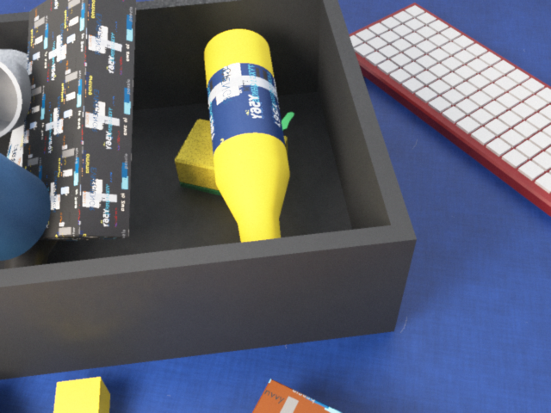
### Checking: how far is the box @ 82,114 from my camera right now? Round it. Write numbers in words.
forty-three centimetres

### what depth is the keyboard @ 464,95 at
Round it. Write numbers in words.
sixty-four centimetres

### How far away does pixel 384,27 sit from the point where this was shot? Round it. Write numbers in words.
seventy-one centimetres

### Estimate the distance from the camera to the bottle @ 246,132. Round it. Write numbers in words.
forty-nine centimetres

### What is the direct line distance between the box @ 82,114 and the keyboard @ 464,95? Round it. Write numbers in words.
thirty-nine centimetres

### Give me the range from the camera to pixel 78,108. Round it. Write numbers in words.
forty-four centimetres

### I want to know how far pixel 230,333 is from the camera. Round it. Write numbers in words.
forty-six centimetres

